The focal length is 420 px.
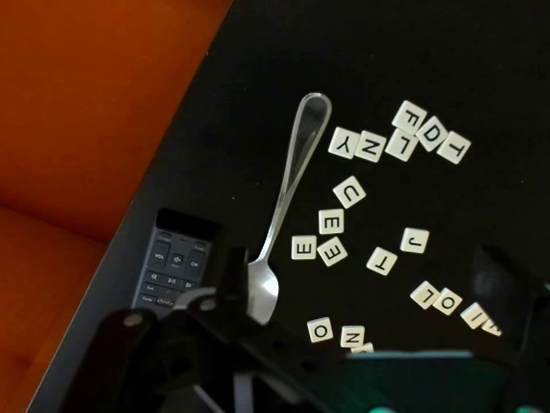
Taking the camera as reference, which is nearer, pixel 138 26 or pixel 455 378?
pixel 455 378

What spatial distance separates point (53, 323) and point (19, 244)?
0.532 feet

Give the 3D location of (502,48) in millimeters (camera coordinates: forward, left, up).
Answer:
(277, -151, 105)

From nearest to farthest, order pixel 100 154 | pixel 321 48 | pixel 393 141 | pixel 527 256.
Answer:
pixel 321 48 < pixel 393 141 < pixel 527 256 < pixel 100 154

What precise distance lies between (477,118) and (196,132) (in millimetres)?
194

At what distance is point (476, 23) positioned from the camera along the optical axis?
0.889ft

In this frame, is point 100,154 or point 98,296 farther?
point 100,154

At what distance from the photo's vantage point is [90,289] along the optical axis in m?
0.336

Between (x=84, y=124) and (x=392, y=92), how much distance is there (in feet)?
1.875

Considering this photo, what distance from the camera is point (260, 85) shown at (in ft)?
0.904

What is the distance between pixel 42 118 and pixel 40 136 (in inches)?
1.17

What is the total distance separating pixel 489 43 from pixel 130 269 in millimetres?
302

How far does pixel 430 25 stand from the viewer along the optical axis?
0.269m

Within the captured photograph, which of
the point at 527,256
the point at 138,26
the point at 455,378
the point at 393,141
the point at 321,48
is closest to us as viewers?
the point at 455,378

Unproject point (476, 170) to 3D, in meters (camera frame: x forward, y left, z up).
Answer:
(0.303, -0.147, 0.026)

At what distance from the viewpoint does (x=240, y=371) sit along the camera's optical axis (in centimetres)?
9.4

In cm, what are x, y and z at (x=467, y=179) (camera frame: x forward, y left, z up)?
(30.5, -14.1, 2.0)

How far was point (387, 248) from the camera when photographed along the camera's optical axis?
12.57 inches

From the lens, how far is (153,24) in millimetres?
653

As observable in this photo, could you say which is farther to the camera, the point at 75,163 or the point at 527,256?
the point at 75,163

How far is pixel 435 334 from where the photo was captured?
0.348 m

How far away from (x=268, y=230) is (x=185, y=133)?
0.091m

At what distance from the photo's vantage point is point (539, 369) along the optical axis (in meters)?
0.081
